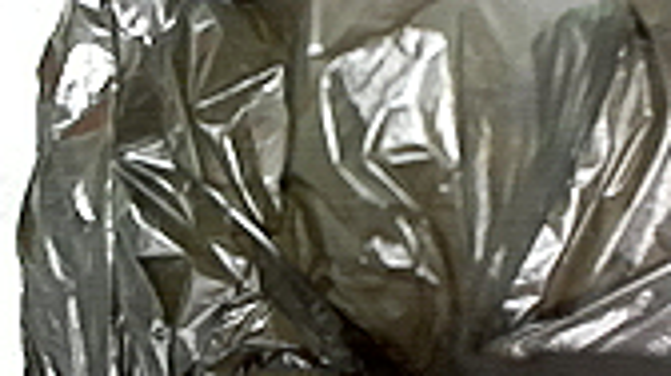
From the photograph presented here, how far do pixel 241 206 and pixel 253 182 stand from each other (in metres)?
0.011

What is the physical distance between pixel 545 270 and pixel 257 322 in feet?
0.359

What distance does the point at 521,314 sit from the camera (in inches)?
5.17

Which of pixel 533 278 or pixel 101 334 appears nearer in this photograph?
pixel 533 278

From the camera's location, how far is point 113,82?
16.3 centimetres

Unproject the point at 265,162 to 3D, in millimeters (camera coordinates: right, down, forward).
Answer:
(-28, -11, 146)

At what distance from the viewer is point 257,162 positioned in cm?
14.6

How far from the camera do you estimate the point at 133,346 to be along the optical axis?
0.150m

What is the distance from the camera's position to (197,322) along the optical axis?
0.469 feet

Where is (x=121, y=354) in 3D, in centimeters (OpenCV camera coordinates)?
(-9.0, 7.0, 15.3)

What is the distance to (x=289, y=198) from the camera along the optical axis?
0.480 ft

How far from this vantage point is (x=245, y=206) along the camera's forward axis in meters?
0.147

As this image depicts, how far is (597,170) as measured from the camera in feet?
0.429

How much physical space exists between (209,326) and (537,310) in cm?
12.4

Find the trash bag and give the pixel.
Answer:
(389, 150)

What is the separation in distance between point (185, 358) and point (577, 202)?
16.0 cm
